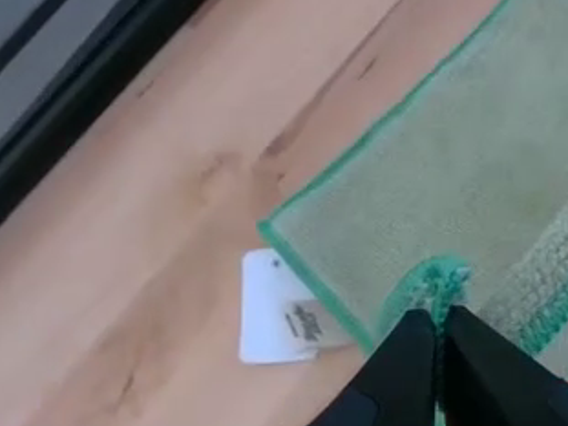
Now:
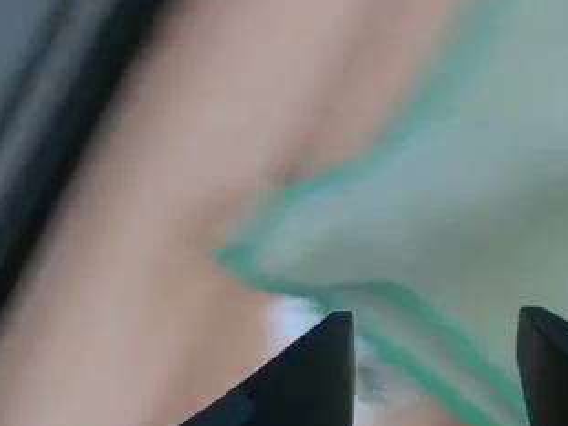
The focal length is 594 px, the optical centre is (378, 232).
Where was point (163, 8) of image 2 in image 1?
out of view
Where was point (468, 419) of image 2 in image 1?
hidden
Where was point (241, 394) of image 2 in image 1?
on the gripper
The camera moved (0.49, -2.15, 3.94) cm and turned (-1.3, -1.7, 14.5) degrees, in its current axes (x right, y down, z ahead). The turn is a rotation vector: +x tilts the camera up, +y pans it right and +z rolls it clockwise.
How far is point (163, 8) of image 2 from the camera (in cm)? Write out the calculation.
Match in image 1: out of view, so can't triangulate
Estimated depth: about 27.2 cm
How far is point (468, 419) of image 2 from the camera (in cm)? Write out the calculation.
Match in image 1: hidden, so can't triangulate
Estimated depth: about 19.1 cm
